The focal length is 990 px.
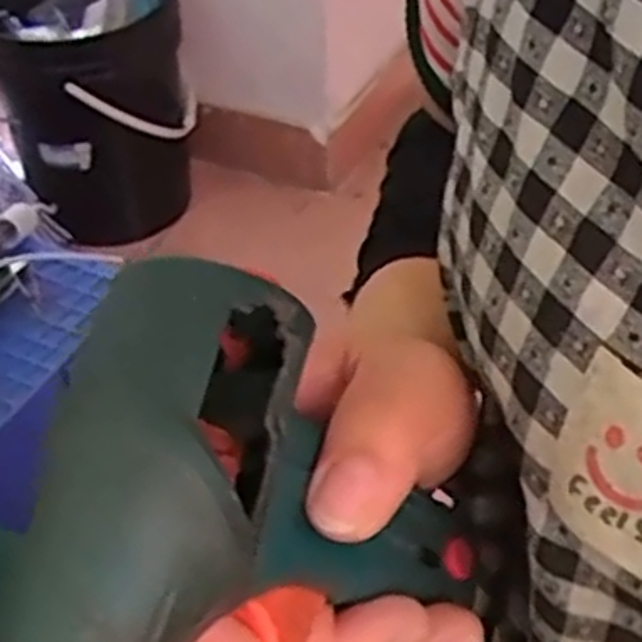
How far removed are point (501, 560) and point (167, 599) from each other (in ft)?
0.545

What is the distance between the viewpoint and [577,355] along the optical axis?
206 mm

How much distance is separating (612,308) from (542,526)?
5.5 cm

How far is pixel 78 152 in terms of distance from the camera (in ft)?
5.110

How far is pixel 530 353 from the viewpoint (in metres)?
0.218

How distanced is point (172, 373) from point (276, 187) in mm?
1685

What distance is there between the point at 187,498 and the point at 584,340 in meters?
0.088

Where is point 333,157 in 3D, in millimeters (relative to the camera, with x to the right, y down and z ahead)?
(23, -308, 1865)

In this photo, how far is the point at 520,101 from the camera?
0.737 feet

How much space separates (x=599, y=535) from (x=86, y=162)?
1463 mm

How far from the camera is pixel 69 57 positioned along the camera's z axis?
4.629ft

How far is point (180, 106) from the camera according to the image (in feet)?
5.439

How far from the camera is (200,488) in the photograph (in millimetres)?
177

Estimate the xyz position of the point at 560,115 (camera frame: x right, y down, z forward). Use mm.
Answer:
(52, -45, 217)

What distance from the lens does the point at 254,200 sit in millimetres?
1822

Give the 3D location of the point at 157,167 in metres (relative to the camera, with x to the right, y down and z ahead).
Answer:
(-0.283, -0.266, 1.705)

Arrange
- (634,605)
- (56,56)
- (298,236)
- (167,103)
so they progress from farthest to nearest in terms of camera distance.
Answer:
(298,236) > (167,103) > (56,56) > (634,605)

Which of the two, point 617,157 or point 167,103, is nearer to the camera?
point 617,157

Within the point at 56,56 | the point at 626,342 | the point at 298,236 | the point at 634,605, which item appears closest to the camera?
the point at 626,342

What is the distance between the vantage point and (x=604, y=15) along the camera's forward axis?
0.669 feet

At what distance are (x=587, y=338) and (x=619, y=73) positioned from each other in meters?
0.054

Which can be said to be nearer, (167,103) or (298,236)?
(167,103)

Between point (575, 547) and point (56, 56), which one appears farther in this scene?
point (56, 56)
